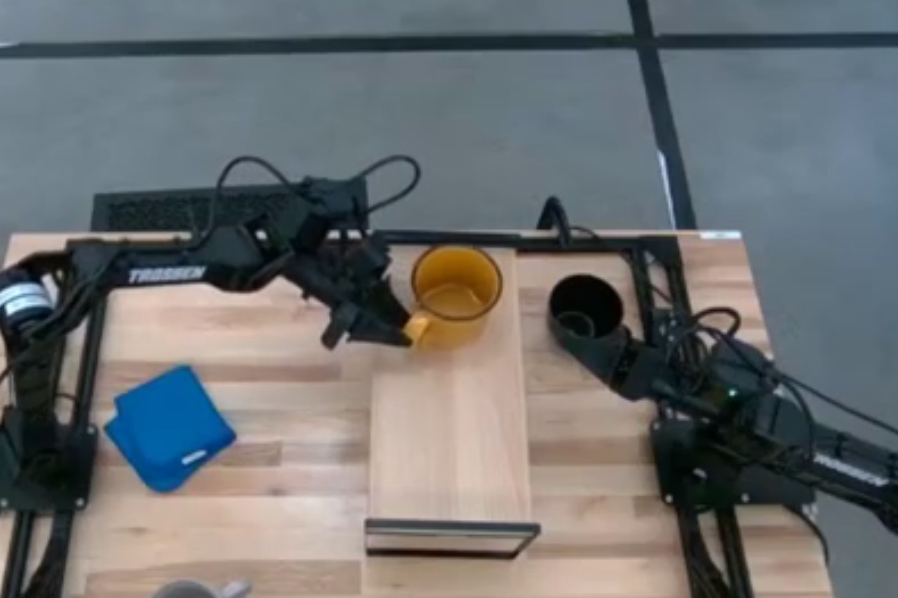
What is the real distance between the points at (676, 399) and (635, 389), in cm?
9.4
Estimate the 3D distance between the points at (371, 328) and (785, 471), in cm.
54.8
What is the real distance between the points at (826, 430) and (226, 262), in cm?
72.3
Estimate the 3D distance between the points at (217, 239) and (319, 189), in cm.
13.3
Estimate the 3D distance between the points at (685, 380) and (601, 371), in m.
0.096
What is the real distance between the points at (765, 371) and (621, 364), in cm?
14.8
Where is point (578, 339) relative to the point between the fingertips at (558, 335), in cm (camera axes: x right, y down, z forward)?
2.0, 0.6, -1.7
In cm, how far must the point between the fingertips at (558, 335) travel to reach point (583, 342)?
3.3
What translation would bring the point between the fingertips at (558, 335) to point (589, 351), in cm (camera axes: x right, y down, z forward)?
3.3, 2.0, -2.1
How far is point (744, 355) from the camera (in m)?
0.789
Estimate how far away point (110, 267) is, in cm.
72.5
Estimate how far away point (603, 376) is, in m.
0.858
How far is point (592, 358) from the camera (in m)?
0.878
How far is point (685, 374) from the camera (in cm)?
85.7
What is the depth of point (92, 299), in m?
0.737
